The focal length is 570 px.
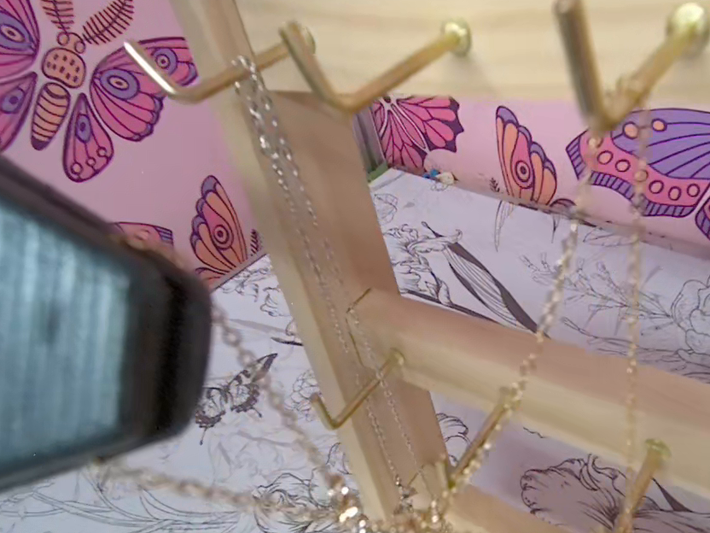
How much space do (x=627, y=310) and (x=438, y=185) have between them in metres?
0.276

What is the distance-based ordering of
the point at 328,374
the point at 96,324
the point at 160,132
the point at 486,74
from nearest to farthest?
1. the point at 96,324
2. the point at 486,74
3. the point at 328,374
4. the point at 160,132

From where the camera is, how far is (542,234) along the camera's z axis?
499mm

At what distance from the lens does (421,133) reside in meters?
0.668

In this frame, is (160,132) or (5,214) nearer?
(5,214)

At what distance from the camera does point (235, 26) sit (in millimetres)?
144

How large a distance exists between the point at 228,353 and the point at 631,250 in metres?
0.343

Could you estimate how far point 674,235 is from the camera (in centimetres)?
46.4

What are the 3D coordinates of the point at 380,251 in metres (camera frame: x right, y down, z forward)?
(0.009, -0.004, 0.188)

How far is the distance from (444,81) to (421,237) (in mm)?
445

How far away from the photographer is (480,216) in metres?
0.552

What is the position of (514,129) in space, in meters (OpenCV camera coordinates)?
(0.156, -0.121, 0.555)

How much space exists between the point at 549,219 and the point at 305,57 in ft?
1.476

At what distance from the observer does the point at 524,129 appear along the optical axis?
545 mm

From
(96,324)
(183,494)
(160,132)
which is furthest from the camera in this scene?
(160,132)

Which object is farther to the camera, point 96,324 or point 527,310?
point 527,310

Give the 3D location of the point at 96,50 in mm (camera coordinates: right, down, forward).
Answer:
(-220, -172, 572)

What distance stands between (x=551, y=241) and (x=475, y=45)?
16.22 inches

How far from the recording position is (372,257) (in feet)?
0.608

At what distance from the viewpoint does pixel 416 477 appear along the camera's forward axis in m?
0.222

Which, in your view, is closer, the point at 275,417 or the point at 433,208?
the point at 275,417

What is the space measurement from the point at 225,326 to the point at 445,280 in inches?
7.39

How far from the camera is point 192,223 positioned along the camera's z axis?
0.658m
